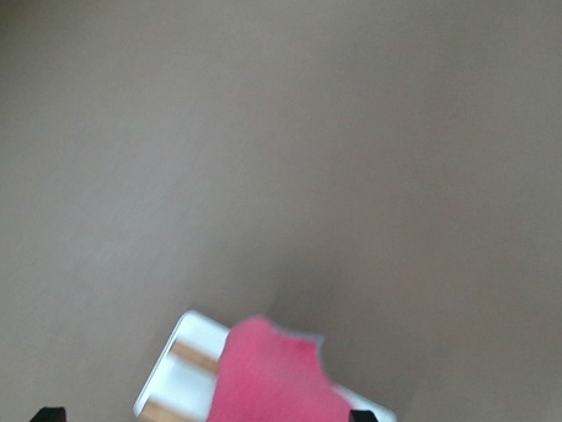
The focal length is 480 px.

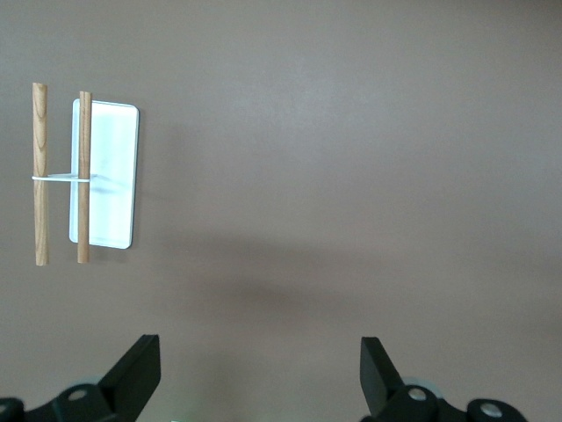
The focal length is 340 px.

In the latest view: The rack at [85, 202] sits 473 mm from the camera.
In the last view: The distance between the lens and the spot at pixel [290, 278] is 587 mm.
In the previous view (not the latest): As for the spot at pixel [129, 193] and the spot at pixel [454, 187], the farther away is the spot at pixel [454, 187].
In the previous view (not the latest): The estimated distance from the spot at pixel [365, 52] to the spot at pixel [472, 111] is 138 mm.
